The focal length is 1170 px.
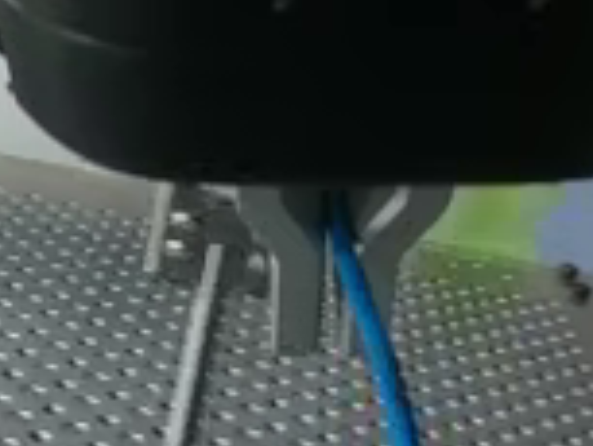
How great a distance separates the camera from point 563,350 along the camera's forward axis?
1.865 feet

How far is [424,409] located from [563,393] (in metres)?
0.078

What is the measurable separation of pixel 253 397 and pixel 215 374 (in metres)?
0.022

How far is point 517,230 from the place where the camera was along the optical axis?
0.707m

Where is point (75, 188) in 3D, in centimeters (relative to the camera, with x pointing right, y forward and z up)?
(-12.1, 64.4, 1.9)

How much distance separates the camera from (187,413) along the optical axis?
0.927ft

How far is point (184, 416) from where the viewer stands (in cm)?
28.3

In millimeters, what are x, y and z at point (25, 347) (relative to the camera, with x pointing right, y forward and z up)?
(-106, 452, -48)

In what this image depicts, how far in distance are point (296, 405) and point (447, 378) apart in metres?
0.087

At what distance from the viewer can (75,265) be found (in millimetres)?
541

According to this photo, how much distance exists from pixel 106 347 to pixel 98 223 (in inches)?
5.82

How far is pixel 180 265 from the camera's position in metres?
0.268

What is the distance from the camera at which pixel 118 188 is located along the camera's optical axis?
663mm

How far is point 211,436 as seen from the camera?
41.6cm

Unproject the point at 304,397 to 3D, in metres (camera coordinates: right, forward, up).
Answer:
(0.003, 0.464, -0.069)

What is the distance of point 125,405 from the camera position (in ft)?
1.388
